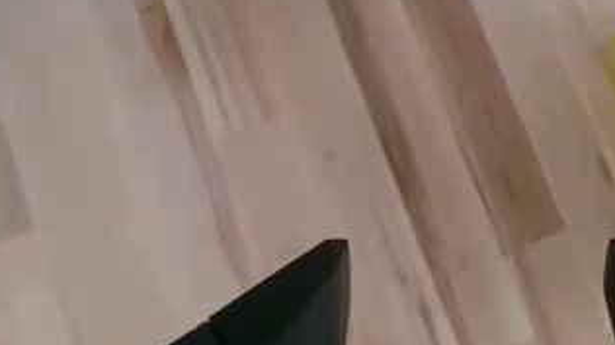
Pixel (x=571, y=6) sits 0.390 metres from the camera.
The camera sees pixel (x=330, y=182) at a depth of 0.358 metres.
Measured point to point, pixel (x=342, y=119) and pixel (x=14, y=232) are 0.175 metres apart.
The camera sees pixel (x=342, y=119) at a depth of 0.366 metres.
